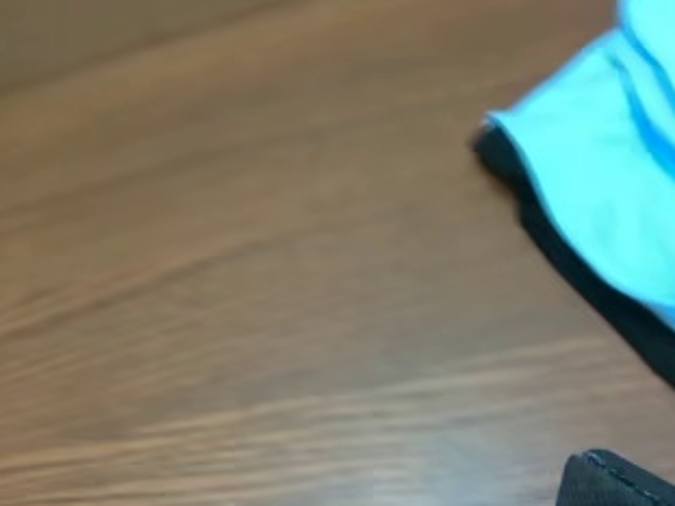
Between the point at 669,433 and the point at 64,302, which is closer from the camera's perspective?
the point at 669,433

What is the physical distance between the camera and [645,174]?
44.5 cm

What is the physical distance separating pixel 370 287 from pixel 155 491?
17.5 cm

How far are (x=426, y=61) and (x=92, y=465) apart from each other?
0.38 meters

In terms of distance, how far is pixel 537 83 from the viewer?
52.3 centimetres

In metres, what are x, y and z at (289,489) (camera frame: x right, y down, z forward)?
(-0.027, 0.126, 0.379)

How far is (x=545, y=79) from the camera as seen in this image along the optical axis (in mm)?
525

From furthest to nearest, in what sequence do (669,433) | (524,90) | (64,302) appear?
(524,90)
(64,302)
(669,433)

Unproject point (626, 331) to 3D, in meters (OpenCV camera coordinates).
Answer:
(0.150, 0.041, 0.403)

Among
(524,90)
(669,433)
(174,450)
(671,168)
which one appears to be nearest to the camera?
(669,433)

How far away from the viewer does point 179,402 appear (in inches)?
16.46

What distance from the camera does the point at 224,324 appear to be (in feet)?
1.46

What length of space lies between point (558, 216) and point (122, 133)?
1.141 ft

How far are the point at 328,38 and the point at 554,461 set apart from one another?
0.38 metres

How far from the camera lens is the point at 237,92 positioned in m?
0.58

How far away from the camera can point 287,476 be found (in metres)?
0.38

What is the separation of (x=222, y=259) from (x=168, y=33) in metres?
0.27

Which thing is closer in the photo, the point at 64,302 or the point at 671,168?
the point at 671,168

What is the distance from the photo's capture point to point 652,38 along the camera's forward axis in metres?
0.49

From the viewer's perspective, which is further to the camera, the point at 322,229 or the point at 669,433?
the point at 322,229

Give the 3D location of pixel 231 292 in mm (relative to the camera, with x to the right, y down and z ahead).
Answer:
(-71, 26, 459)

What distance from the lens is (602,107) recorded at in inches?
18.44

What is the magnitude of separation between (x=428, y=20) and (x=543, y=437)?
1.158ft
